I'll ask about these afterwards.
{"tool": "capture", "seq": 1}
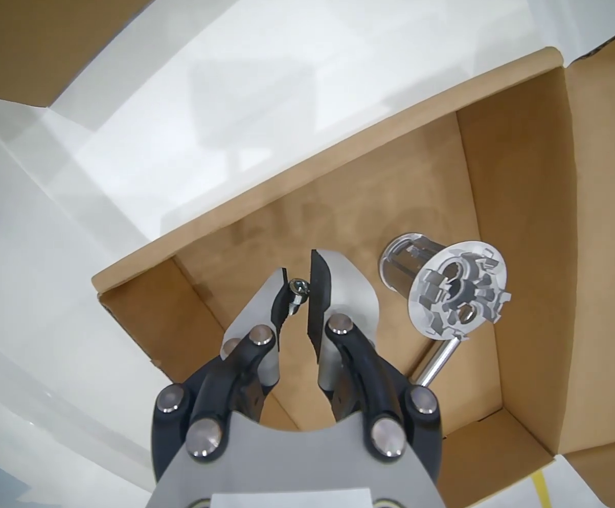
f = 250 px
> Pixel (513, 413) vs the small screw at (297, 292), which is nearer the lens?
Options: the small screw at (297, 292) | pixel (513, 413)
the small screw at (297, 292)
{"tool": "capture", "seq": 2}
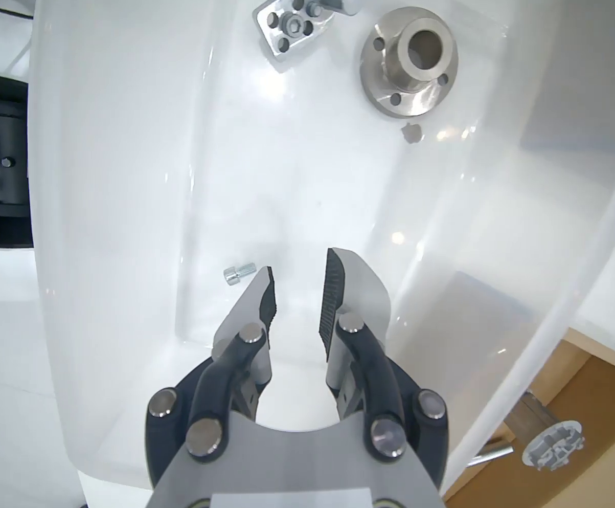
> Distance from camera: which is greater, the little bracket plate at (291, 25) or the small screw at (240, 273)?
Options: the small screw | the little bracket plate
the small screw
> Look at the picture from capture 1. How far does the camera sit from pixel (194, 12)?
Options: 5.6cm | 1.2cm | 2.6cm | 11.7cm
11.7cm
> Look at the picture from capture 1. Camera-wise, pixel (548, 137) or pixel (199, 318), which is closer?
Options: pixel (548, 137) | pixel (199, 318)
pixel (548, 137)
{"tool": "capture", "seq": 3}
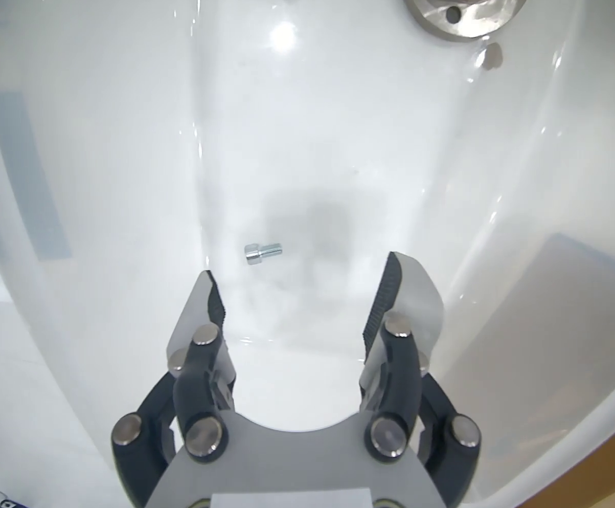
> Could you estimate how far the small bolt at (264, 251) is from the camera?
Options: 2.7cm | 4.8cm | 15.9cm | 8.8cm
15.9cm
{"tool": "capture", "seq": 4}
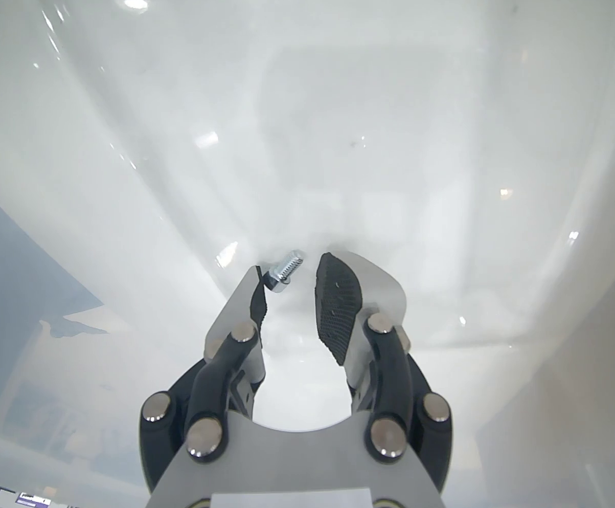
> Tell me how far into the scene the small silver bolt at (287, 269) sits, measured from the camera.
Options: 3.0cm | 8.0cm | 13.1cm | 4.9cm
13.1cm
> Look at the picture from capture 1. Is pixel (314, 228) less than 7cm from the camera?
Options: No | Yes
No
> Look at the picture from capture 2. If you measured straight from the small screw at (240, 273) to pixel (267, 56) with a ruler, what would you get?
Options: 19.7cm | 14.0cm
14.0cm
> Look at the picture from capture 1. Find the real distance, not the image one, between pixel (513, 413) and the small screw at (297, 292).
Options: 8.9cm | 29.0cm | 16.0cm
29.0cm
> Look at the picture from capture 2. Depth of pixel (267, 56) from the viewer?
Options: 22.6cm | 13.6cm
13.6cm
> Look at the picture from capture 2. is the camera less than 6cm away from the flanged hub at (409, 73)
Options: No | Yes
No
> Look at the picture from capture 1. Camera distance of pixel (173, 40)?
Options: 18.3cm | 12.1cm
12.1cm
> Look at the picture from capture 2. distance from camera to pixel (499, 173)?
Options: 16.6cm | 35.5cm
16.6cm
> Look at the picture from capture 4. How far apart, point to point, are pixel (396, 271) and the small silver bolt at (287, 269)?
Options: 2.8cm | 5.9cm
5.9cm
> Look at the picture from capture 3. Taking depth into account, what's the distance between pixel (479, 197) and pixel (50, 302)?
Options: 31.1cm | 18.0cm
31.1cm
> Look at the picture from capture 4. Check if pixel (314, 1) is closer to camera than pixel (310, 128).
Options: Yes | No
Yes
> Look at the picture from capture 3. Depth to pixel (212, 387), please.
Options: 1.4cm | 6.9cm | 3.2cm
6.9cm
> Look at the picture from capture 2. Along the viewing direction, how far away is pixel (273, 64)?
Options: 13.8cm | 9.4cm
13.8cm
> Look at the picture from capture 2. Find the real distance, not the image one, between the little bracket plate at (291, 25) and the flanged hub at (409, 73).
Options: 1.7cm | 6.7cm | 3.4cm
6.7cm
